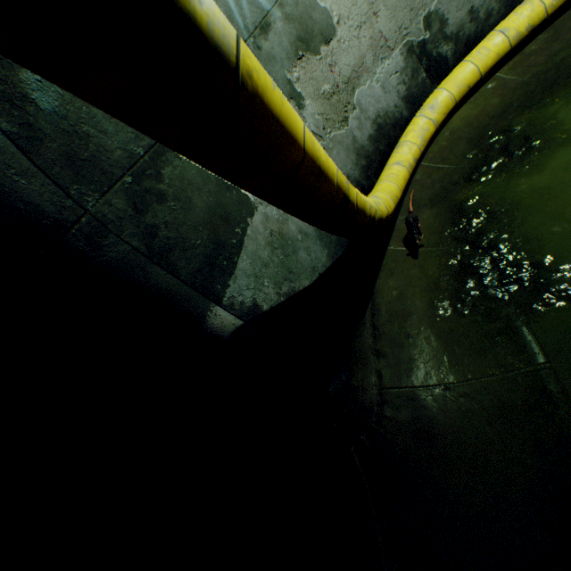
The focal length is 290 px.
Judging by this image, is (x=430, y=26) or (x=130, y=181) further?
(x=430, y=26)

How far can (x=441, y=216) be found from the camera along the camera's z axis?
3.84 meters

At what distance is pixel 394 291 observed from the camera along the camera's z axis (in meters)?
3.50

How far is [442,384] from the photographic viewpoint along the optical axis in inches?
104

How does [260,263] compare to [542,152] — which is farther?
[542,152]

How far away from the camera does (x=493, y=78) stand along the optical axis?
4.27m

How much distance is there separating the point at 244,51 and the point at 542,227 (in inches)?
138

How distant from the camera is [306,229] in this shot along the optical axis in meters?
3.37

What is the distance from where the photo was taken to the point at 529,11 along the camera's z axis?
3.83 meters

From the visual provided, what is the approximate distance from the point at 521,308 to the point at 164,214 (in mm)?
3247

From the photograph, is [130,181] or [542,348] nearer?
[130,181]

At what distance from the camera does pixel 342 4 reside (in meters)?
3.70

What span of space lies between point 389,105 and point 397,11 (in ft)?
3.66

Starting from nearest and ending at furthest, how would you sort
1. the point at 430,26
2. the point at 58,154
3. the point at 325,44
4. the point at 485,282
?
the point at 58,154 → the point at 485,282 → the point at 325,44 → the point at 430,26

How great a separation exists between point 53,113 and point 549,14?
5.96 metres

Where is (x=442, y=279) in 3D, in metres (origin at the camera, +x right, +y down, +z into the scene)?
(1.82, -0.07, 3.30)

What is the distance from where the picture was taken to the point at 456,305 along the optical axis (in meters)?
3.03

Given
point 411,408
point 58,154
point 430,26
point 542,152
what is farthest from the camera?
point 430,26

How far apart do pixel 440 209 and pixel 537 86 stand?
2.07m

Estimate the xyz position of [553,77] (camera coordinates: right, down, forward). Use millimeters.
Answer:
(3520, -2735, 3748)

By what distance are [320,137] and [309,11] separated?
146 centimetres

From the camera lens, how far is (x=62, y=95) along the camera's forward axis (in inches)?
61.3

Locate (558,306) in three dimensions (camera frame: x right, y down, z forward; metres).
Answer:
(2.40, 0.18, 2.51)
